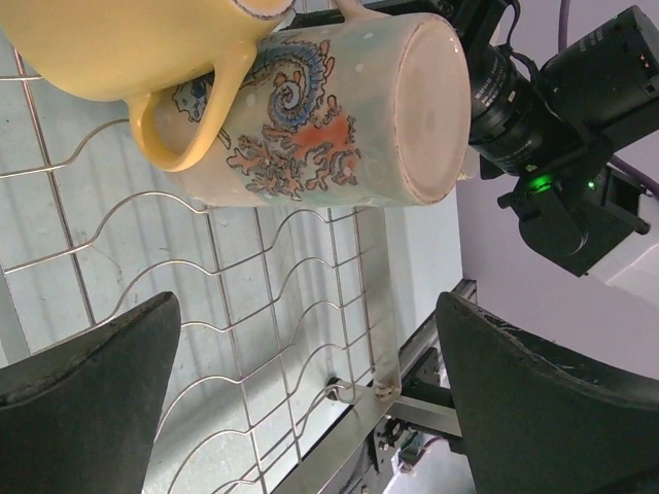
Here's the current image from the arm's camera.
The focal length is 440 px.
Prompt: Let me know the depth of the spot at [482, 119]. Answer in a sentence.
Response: The distance from the camera to the spot at [482, 119] is 29.6 centimetres.

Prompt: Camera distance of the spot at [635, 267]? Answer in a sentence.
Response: The camera is separated from the spot at [635, 267] by 31.5 centimetres.

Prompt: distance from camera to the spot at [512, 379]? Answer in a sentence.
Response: The photo places the spot at [512, 379] at a depth of 9.4 centimetres.

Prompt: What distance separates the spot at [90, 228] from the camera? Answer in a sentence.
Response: Along the camera's viewing axis, the spot at [90, 228] is 25.1 centimetres out.

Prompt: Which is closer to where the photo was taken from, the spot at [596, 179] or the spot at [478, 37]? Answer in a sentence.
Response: Of the spot at [596, 179] and the spot at [478, 37], nearest the camera position is the spot at [478, 37].

